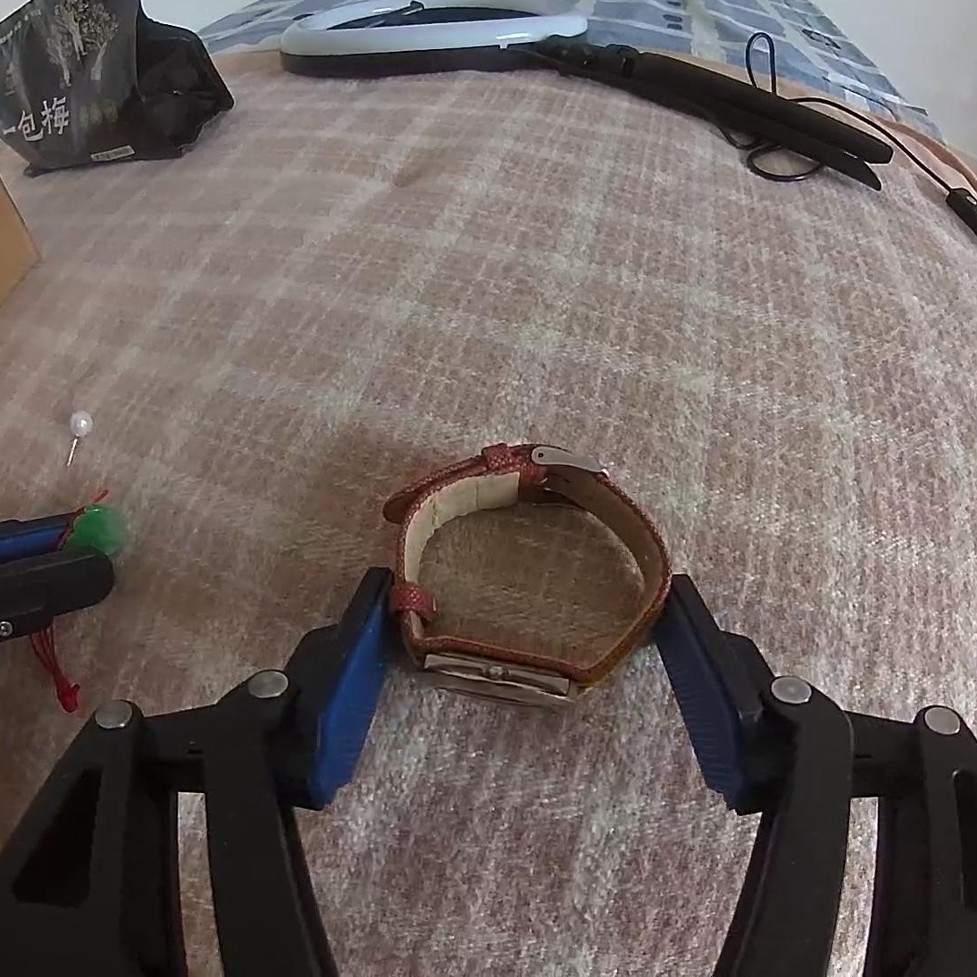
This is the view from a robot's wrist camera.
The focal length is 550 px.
need width of the red leather watch near column 505, row 475
Use a full sentence.
Answer: The red leather watch near column 505, row 475 has a width of 57 millimetres.
How far is the red leather watch near column 505, row 475 from where the picture was taken? Use a full sentence.
Answer: From where the picture was taken, the red leather watch near column 505, row 475 is about 125 millimetres away.
